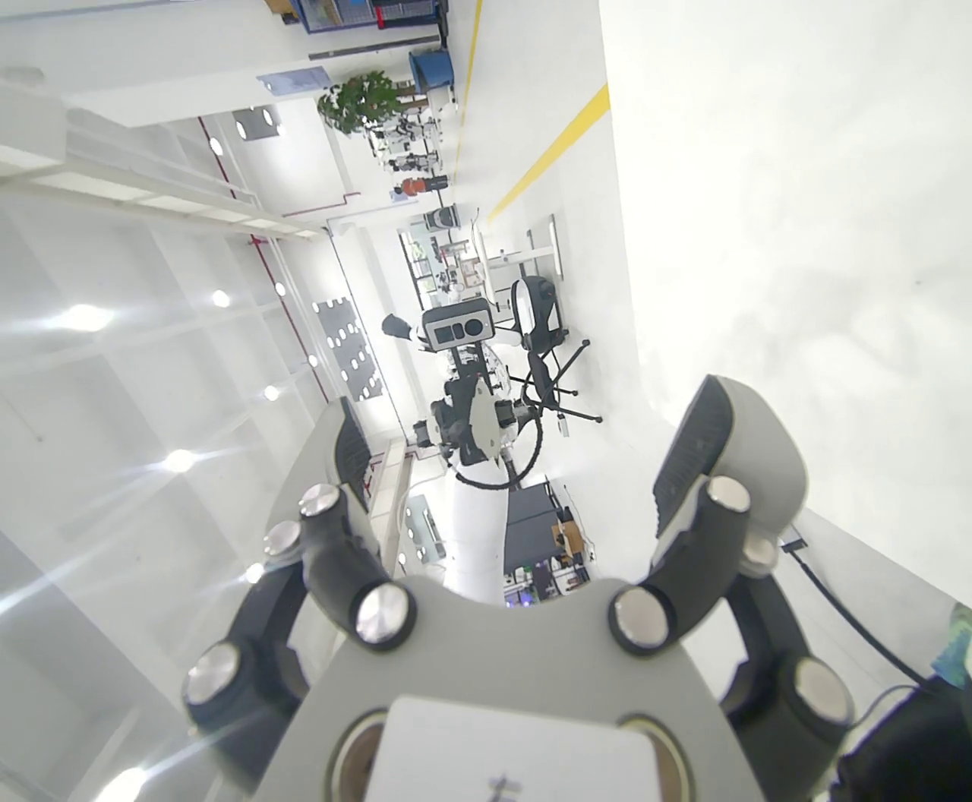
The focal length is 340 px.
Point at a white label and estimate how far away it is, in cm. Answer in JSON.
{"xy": [440, 750], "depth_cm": 4.3}
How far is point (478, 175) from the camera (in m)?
4.512
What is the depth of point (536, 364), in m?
2.915
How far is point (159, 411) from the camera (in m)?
3.794
